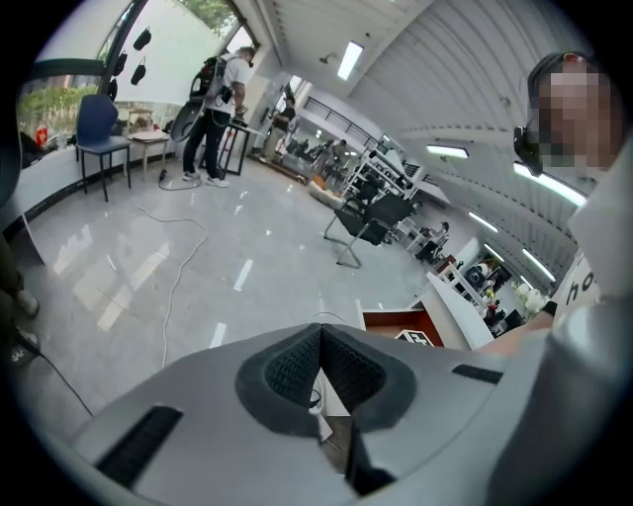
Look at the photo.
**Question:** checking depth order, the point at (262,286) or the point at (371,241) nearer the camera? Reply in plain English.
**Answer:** Comparing the point at (262,286) with the point at (371,241), the nearer to the camera is the point at (262,286).

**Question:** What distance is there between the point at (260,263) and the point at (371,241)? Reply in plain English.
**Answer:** The point at (260,263) and the point at (371,241) are 1.19 meters apart.

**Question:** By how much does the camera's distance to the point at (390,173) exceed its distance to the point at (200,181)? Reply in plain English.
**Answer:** Along the optical axis, the point at (390,173) is offset behind the point at (200,181) by 2.54 meters.

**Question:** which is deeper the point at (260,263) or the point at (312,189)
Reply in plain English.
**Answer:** Of the point at (260,263) and the point at (312,189), the one sitting further away is the point at (312,189).

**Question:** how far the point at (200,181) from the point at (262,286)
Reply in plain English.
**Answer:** The Euclidean distance from the point at (200,181) to the point at (262,286) measures 1.67 meters.

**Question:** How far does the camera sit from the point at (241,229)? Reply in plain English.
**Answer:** The camera is separated from the point at (241,229) by 1.31 meters.

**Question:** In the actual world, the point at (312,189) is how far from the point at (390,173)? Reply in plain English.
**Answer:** The vector from the point at (312,189) to the point at (390,173) has a length of 2.57 meters.

